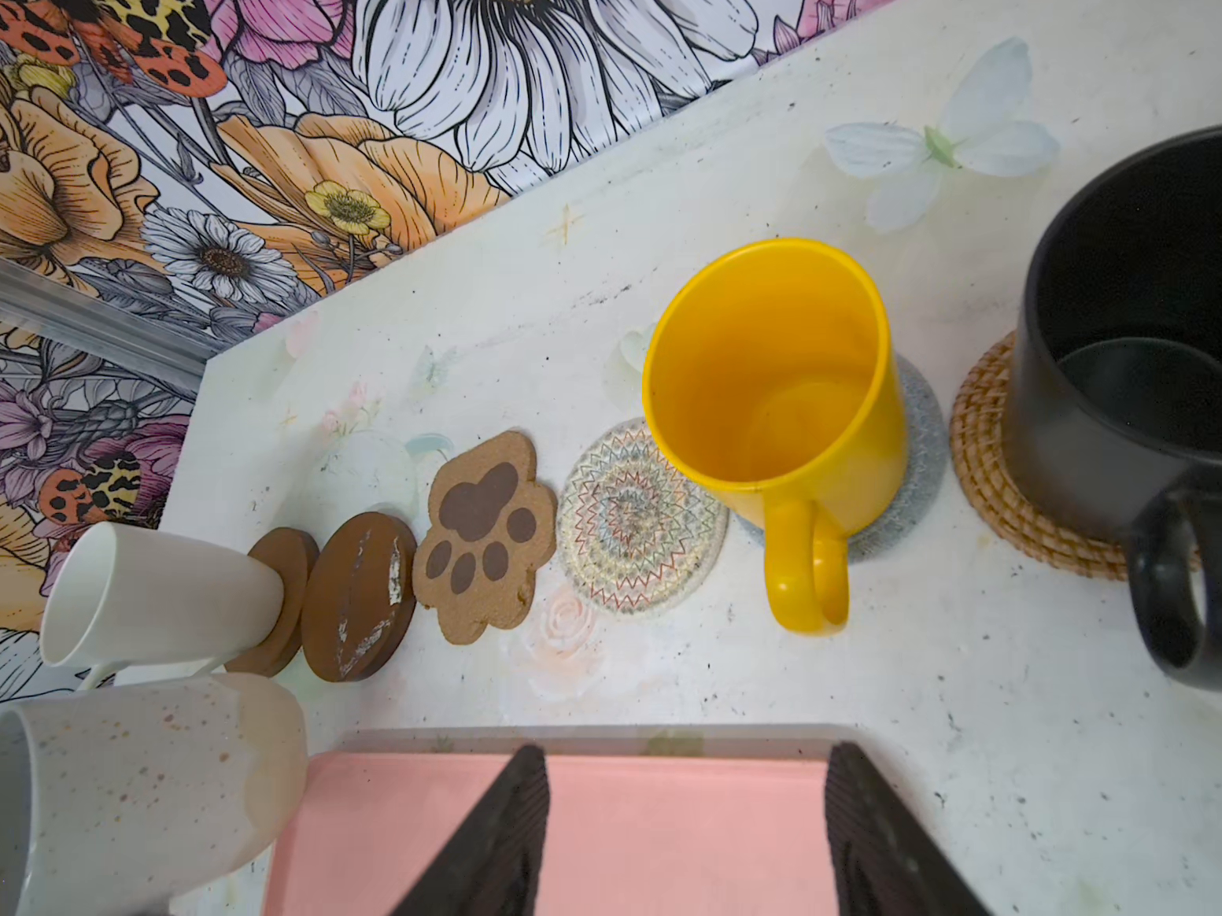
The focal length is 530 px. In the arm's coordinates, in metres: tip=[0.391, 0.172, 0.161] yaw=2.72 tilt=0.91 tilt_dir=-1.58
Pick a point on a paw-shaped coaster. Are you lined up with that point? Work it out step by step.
Paw-shaped coaster: at (485, 535)
Spot straight below the gripper: (844, 714)
Error right in the picture: about -0.210 m
Error up in the picture: about 0.093 m
Picture right, in the arm's axes = (cos(yaw), sin(yaw)) = (cos(2.72), sin(2.72)) = (-0.912, 0.409)
Picture up, in the arm's axes = (-sin(yaw), cos(yaw)) = (-0.409, -0.912)
Move = error right * picture right + error up * picture up = -0.210 * (-0.912, 0.409) + 0.093 * (-0.409, -0.912) = (0.153, -0.171) m
Goal = tip + move = (0.391, 0.172) + (0.153, -0.171) = (0.544, 0.001) m
Length of the move = sqrt(0.153^2 + (-0.171)^2) = 0.229 m
Lined up (within 0.02 m)? 0.229 >= 0.02, so no
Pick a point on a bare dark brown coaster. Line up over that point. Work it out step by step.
Bare dark brown coaster: at (359, 598)
Spot straight below the gripper: (844, 714)
Error right in the picture: about -0.315 m
Error up in the picture: about 0.062 m
Picture right, in the arm's axes = (cos(yaw), sin(yaw)) = (cos(2.72), sin(2.72)) = (-0.912, 0.409)
Picture up, in the arm's axes = (-sin(yaw), cos(yaw)) = (-0.409, -0.912)
Move = error right * picture right + error up * picture up = -0.315 * (-0.912, 0.409) + 0.062 * (-0.409, -0.912) = (0.262, -0.185) m
Goal = tip + move = (0.391, 0.172) + (0.262, -0.185) = (0.653, -0.013) m
Length of the move = sqrt(0.262^2 + (-0.185)^2) = 0.321 m
Already lined up (within 0.02 m)? 0.321 >= 0.02, so no
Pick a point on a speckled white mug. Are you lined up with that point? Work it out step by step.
Speckled white mug: at (132, 788)
Spot straight below the gripper: (844, 714)
Error right in the picture: about -0.250 m
Error up in the picture: about -0.022 m
Picture right, in the arm's axes = (cos(yaw), sin(yaw)) = (cos(2.72), sin(2.72)) = (-0.912, 0.409)
Picture up, in the arm's axes = (-sin(yaw), cos(yaw)) = (-0.409, -0.912)
Move = error right * picture right + error up * picture up = -0.250 * (-0.912, 0.409) + (-0.022) * (-0.409, -0.912) = (0.237, -0.082) m
Goal = tip + move = (0.391, 0.172) + (0.237, -0.082) = (0.628, 0.090) m
Length of the move = sqrt(0.237^2 + (-0.082)^2) = 0.251 m
Lined up (within 0.02 m)? 0.251 >= 0.02, so no
